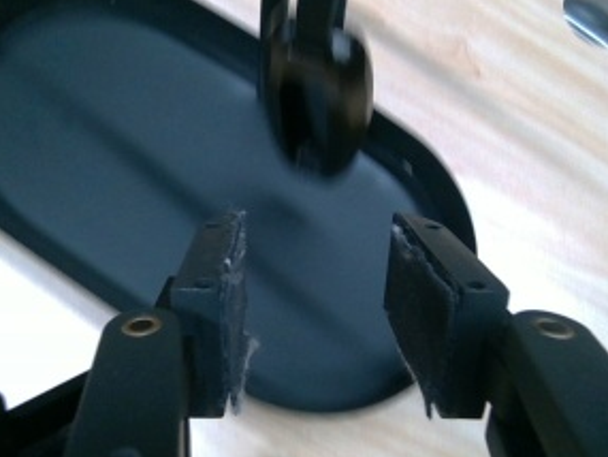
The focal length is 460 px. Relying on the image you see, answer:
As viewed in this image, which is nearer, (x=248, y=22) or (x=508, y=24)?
(x=248, y=22)

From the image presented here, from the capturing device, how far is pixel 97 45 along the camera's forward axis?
258 millimetres

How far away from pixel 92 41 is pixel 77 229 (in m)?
0.110

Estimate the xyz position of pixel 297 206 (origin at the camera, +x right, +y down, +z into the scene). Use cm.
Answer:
(-0.4, -1.2, 25.2)

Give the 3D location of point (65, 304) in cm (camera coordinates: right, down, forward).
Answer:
(-12.2, 3.9, 22.7)

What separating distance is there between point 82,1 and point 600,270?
13.13 inches

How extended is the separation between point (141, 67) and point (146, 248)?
10.5 centimetres

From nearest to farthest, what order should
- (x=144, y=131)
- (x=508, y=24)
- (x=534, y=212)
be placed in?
(x=144, y=131) < (x=534, y=212) < (x=508, y=24)

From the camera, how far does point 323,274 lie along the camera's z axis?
24.5cm

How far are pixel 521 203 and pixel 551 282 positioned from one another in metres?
0.047

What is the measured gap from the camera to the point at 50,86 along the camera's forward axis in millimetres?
250

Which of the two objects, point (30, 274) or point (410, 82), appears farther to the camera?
point (410, 82)

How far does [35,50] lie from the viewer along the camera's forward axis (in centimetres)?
25.4

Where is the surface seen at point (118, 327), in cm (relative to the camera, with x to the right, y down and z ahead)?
(-2.8, 1.5, 6.9)

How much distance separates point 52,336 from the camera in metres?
0.223

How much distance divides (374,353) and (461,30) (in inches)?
8.08

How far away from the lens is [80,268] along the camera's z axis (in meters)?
0.231

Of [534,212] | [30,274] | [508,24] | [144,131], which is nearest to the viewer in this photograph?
[30,274]

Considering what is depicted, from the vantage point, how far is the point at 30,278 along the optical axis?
0.228 meters

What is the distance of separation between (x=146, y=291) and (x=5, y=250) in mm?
76

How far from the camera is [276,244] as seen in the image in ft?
0.806

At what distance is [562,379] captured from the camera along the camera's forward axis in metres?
0.061

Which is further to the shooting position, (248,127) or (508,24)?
(508,24)
